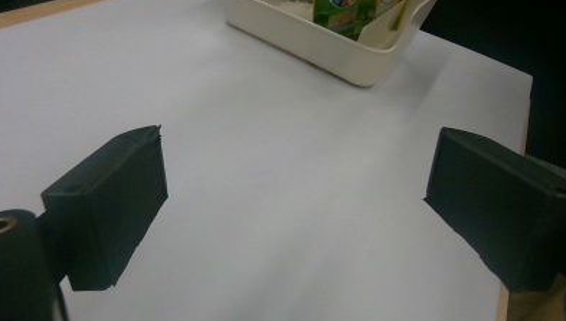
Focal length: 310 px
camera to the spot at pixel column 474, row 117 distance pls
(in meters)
approx. 0.351 m
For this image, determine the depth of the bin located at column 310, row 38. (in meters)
approx. 0.336 m
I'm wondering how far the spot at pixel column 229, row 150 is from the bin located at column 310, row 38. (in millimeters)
approx. 163 mm
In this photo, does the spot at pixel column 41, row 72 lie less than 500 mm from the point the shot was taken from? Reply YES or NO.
YES
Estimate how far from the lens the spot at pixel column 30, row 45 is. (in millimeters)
approx. 309 mm
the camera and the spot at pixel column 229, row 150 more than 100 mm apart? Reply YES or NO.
YES
